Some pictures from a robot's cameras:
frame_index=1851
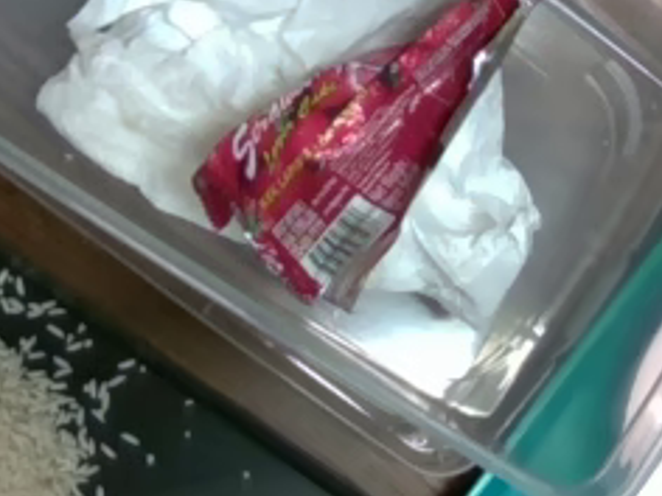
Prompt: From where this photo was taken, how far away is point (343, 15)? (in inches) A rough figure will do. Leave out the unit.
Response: 12

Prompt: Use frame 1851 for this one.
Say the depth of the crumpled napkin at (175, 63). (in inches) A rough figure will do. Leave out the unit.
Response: 12

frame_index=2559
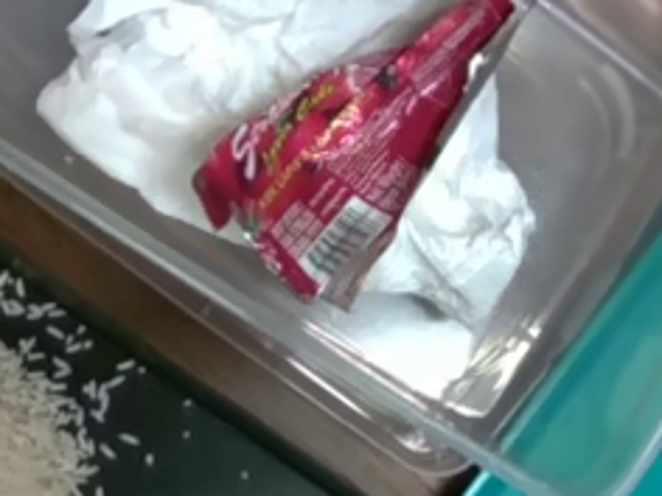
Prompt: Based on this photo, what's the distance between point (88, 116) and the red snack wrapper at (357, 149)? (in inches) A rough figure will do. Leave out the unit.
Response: 4

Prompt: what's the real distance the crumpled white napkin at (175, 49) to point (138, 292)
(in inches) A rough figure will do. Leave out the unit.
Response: 4

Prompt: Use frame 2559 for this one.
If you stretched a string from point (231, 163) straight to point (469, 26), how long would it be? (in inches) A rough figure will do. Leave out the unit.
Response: 4

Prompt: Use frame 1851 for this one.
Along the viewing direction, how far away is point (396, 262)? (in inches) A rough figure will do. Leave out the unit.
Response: 12

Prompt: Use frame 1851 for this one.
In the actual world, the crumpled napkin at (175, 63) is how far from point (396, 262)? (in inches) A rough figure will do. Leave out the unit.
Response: 4

